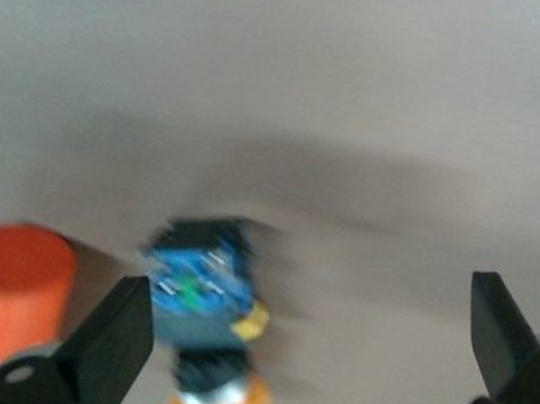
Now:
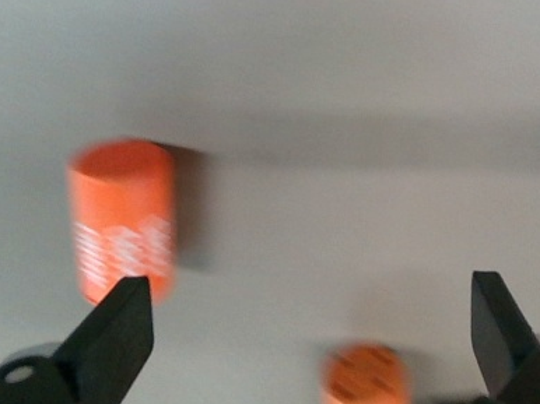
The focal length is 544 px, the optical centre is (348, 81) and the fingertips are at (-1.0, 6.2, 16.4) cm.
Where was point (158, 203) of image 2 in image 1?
[45, 327]
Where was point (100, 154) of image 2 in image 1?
out of view
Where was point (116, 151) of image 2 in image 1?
[10, 245]
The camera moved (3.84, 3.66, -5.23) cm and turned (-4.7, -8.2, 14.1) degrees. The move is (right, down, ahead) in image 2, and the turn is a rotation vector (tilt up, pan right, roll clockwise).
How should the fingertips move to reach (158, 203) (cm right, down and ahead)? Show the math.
Match in image 1: (45, 327)
Lens distortion: small
Corrected for the turn = (45, 327) rotated by (4.7, 8.2, -14.1) degrees = (204, 314)
Disparity in y = 314 - 203 = 111 px
Pixels from centre = 314 - 81 = 233 px
Depth = (focal length × move down - pixels from centre × move ahead) / disparity = (544 × 3.66 - 233 × (-5.23)) / 111 = (1991.04 - (-1218.59)) / 111 = 3209.63 / 111 = 28.9 cm
Right of the camera = (x - centre x) × depth / focal length = (158 - 348) × 28.9 / 544 = -10.1 cm
Down from the camera = (y - centre y) × depth / focal length = (203 - 81) × 28.9 / 544 = 6.5 cm
From the fingertips = (right, down, depth) - fingertips = (-10.1, 6.5, 28.9) - (-1.0, 6.2, 16.4) = (-9.1, 0.3, 12.5) cm
Would closing now pinch that exact spot? no
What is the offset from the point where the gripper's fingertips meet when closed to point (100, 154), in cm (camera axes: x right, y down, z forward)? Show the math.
Match in image 1: out of view, so can't triangulate
Depth ≈ 28.2 cm
Right of the camera = (x - centre x) × depth / focal length = (100 - 348) × 28.2 / 544 = -12.9 cm
Down from the camera = (y - centre y) × depth / focal length = (154 - 81) × 28.2 / 544 = 3.8 cm
From the fingertips = (right, down, depth) - fingertips = (-12.9, 3.8, 28.2) - (-1.0, 6.2, 16.4) = (-11.9, -2.4, 11.8) cm
Would closing now pinch that exact spot? no
